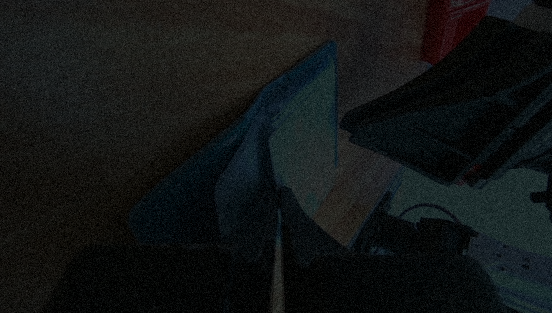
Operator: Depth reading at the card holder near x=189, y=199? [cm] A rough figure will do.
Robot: 10
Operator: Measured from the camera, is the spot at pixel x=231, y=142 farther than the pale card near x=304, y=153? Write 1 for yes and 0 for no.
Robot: 0
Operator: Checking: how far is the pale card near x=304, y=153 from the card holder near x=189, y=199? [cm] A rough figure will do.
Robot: 8
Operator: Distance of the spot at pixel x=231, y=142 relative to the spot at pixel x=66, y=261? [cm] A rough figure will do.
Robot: 7
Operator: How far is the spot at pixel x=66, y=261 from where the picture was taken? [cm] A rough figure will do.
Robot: 8
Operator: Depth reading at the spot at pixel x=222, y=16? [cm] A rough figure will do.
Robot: 10
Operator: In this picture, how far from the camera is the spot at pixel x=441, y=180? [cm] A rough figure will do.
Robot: 19
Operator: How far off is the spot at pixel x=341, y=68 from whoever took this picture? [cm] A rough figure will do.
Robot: 21
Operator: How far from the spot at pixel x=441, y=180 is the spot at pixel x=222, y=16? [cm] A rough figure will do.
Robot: 17
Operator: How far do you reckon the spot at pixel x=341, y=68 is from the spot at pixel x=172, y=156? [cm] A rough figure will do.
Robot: 15
